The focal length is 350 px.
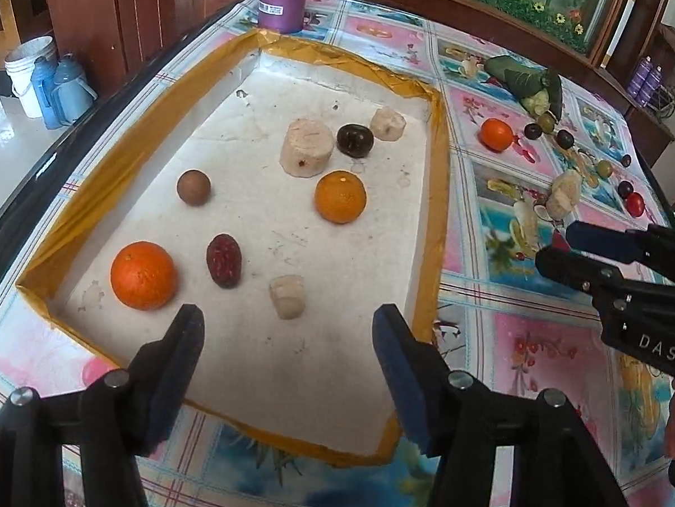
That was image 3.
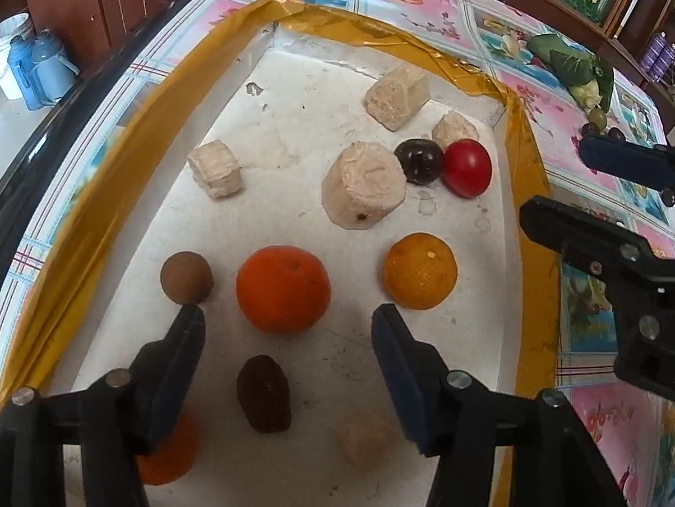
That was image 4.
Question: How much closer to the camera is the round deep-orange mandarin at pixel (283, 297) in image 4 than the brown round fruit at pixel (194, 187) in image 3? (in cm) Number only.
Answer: 8.5

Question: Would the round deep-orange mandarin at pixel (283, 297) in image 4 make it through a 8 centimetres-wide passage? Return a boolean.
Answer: True

